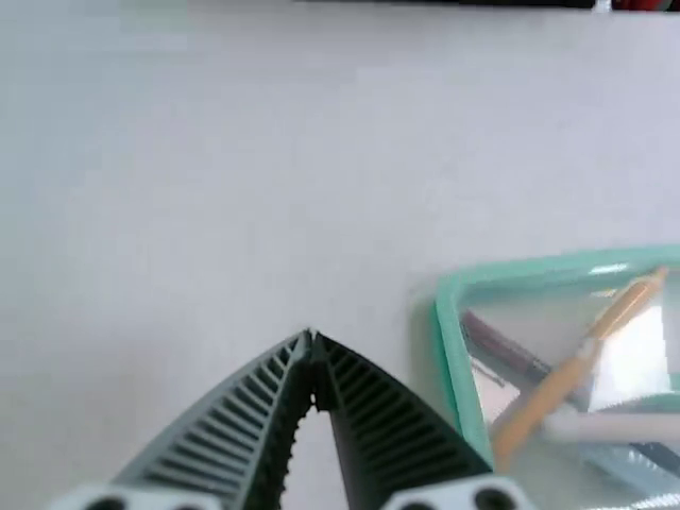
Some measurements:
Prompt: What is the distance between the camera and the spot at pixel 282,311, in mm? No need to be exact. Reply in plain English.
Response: The camera is separated from the spot at pixel 282,311 by 268 mm.

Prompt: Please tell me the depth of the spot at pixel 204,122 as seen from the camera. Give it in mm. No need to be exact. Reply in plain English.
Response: The camera sees the spot at pixel 204,122 at a depth of 339 mm.

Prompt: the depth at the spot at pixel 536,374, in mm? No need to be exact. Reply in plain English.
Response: Relative to the camera, the spot at pixel 536,374 sits at a depth of 243 mm.

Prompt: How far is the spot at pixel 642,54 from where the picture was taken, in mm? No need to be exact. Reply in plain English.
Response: The distance between the camera and the spot at pixel 642,54 comes out to 345 mm.

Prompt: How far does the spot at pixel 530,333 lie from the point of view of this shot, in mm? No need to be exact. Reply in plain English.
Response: Relative to the camera, the spot at pixel 530,333 sits at a depth of 253 mm.

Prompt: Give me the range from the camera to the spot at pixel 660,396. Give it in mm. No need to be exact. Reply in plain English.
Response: Measured from the camera, the spot at pixel 660,396 is 233 mm away.

